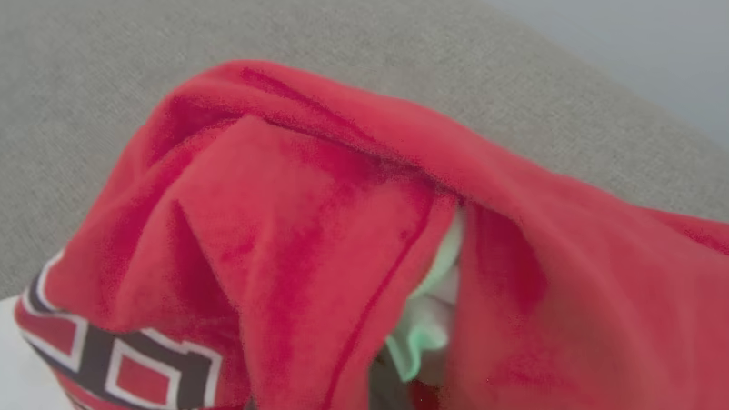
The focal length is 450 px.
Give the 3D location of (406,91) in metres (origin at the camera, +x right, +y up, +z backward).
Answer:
(0.022, 0.061, -0.248)

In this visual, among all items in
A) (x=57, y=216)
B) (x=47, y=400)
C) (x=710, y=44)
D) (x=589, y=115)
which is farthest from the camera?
(x=710, y=44)

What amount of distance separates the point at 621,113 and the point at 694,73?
10.6cm

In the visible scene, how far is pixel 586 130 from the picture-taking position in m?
0.244

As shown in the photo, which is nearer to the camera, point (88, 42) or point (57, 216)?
point (57, 216)

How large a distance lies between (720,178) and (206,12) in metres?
0.295

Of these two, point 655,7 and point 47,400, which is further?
point 655,7

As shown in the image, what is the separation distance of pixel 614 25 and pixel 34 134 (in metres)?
0.367

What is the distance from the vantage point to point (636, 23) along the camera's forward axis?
311 mm

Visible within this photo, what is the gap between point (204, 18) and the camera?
27.6 cm

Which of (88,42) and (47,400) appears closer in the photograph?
(47,400)

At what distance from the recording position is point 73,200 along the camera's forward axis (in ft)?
0.695

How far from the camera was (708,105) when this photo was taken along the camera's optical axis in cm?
30.5

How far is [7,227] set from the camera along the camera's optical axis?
0.206m

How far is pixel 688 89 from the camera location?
0.307 m

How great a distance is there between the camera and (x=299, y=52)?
0.261 meters

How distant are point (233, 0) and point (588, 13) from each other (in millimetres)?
238

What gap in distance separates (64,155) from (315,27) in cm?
16.1

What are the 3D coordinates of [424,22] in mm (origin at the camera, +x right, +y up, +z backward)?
(35, 110, -279)

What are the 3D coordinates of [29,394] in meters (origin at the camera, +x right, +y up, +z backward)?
(-0.126, -0.071, -0.152)

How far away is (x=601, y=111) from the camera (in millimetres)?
248

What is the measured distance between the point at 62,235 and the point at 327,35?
18.3cm

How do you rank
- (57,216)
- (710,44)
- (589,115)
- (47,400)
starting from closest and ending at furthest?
(47,400)
(57,216)
(589,115)
(710,44)
